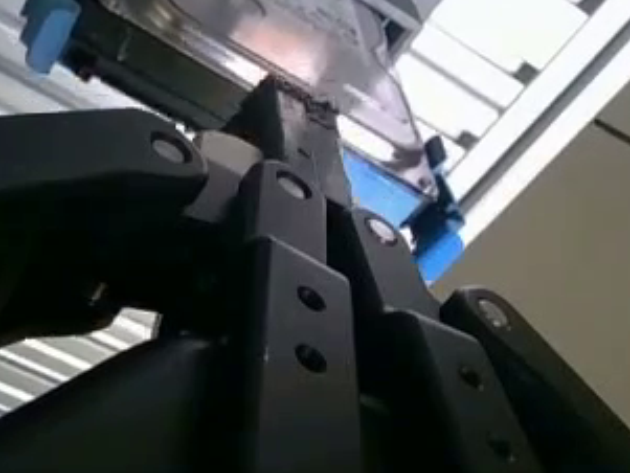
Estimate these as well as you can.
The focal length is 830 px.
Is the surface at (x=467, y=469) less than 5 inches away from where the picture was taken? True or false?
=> True.
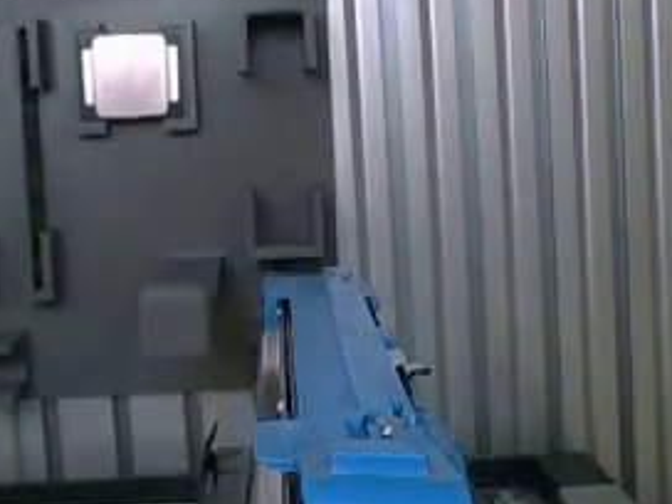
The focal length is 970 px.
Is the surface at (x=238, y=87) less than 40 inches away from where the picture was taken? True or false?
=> True.
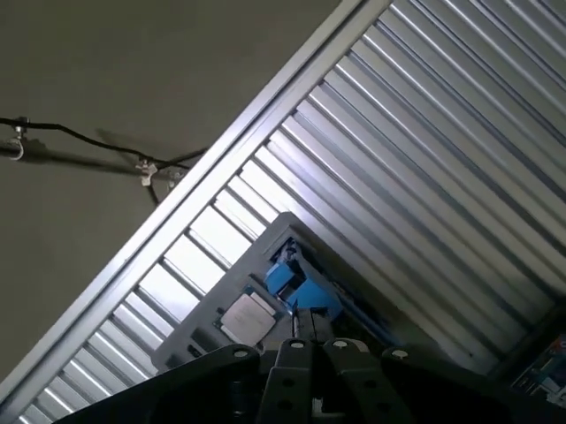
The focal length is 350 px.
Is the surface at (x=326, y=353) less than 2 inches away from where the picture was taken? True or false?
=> False.
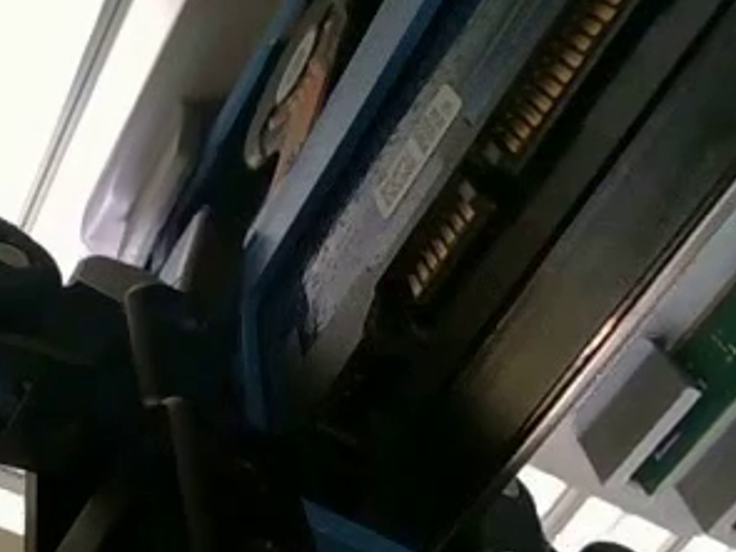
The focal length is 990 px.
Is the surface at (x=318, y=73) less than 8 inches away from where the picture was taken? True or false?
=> True.
